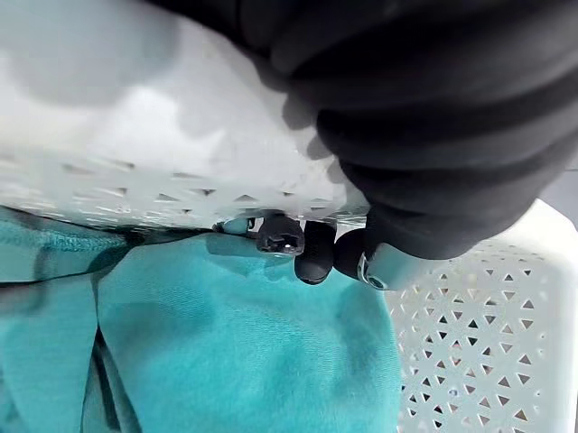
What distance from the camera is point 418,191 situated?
0.202 ft

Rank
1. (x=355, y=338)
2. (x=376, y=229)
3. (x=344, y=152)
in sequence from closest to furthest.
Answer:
(x=344, y=152), (x=376, y=229), (x=355, y=338)

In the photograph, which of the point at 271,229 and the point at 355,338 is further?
the point at 355,338

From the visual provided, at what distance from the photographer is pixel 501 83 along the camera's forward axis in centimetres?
4.1

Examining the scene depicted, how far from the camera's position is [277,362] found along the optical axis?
109mm

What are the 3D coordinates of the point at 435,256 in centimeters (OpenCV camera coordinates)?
(4.5, 1.0, 8.8)

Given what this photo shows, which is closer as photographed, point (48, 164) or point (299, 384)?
point (48, 164)

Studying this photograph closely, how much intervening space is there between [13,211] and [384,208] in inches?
4.89

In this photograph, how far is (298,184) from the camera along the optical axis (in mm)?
82

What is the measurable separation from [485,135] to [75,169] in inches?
3.49

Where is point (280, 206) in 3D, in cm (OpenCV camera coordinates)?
(-0.5, -0.7, 9.6)

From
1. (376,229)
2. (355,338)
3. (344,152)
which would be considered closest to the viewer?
(344,152)

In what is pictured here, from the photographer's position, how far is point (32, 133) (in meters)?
0.053

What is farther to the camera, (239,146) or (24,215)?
(24,215)

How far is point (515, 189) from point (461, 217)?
0.040ft

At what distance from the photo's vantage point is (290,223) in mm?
98

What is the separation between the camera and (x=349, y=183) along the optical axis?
0.278ft

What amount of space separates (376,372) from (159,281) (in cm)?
10.1

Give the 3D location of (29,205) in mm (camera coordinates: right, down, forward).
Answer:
(-91, -7, 94)

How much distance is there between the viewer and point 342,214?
0.105 metres

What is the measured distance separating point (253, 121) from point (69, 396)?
11.7cm

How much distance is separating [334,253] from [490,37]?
8.9 cm

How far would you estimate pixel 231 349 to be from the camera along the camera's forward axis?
0.102m
